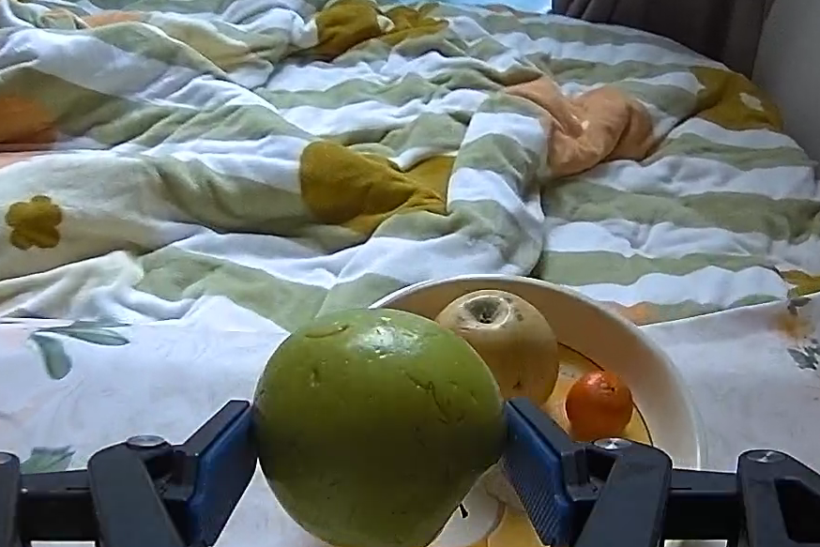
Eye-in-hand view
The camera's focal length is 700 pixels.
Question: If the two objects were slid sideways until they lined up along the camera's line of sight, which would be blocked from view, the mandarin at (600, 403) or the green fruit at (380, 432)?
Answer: The mandarin.

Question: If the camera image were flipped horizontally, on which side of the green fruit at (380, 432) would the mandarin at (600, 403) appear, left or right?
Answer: Left.

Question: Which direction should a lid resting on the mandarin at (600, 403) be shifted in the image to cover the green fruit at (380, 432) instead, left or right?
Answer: Left.

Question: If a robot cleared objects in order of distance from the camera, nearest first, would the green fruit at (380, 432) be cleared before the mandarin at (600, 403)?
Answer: Yes.

